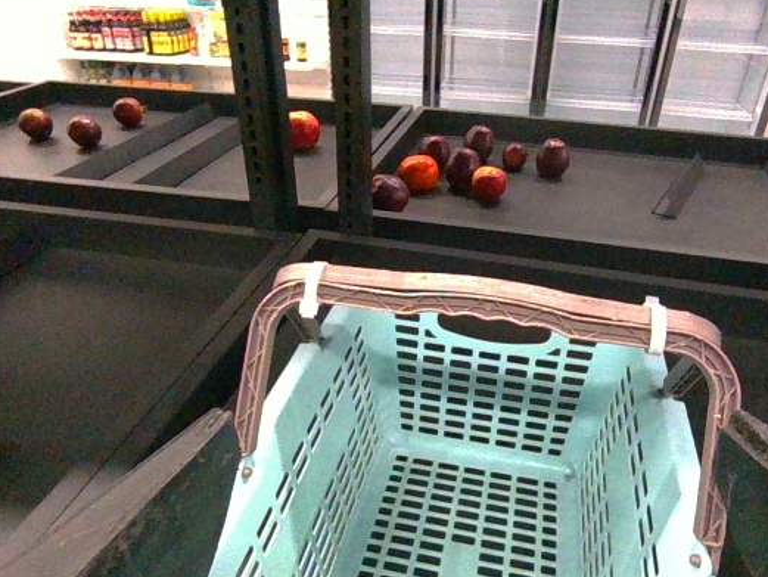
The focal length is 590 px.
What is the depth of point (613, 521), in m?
0.460
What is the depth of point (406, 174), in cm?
125.8
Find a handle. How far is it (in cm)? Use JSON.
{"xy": [401, 292], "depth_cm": 34.4}
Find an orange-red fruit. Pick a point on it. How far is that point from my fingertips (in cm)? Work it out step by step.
Where the fingertips would meet: at (470, 428), depth ≈ 10.2 cm
Orange-red fruit: at (417, 170), depth ≈ 125.1 cm
Ahead = object depth - fingertip depth = 125.1 - 10.2 = 114.9 cm
Right of the fingertips ≈ -1.2 cm
Down from the fingertips ≈ -30.4 cm
Distance = √(ahead² + right² + down²) = √(114.9² + (-1.2)² + (-30.4)²) = 118.9 cm
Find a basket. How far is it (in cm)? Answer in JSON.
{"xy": [447, 489], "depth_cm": 58.9}
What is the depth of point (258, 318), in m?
0.361
